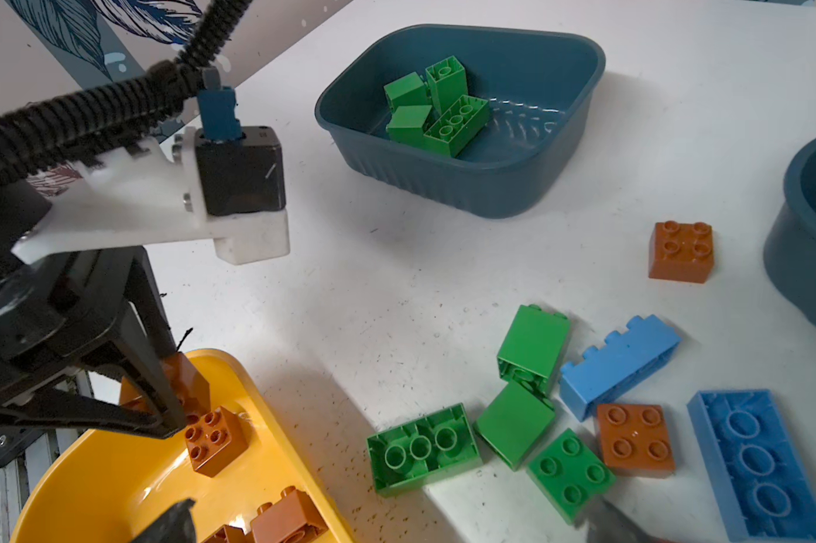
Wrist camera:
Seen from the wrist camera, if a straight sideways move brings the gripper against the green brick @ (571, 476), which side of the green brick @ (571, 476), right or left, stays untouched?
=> right
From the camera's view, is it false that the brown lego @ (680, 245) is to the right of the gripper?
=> no
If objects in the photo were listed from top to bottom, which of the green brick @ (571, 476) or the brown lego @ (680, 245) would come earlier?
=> the brown lego
